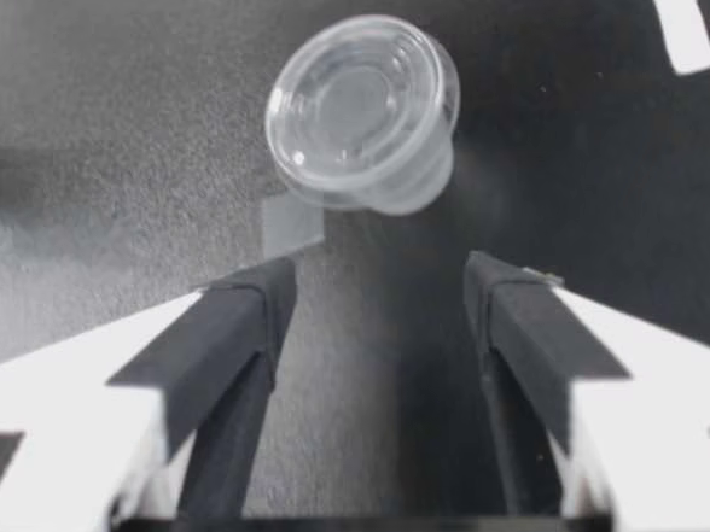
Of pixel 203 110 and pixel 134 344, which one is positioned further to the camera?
pixel 203 110

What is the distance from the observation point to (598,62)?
0.186 metres

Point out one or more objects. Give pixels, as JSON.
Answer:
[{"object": "cup", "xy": [359, 107]}]

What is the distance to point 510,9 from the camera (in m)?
0.201

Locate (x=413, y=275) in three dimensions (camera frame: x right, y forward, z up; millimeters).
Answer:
(14, 185, -2)

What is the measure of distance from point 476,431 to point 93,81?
176 millimetres

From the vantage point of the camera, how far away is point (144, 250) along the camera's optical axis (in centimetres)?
22.2

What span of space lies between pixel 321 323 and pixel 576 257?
0.206 feet

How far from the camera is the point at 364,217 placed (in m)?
0.196

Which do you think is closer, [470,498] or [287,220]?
[470,498]

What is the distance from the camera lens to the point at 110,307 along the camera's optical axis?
22.0 cm

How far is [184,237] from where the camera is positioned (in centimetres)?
21.8

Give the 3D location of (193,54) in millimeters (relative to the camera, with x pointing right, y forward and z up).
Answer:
(-51, 243, 67)

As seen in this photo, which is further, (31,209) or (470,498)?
(31,209)

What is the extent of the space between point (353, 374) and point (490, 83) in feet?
0.267

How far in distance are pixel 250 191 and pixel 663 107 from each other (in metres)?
0.108

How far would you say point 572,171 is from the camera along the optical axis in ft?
0.585

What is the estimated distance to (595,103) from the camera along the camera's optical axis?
182mm
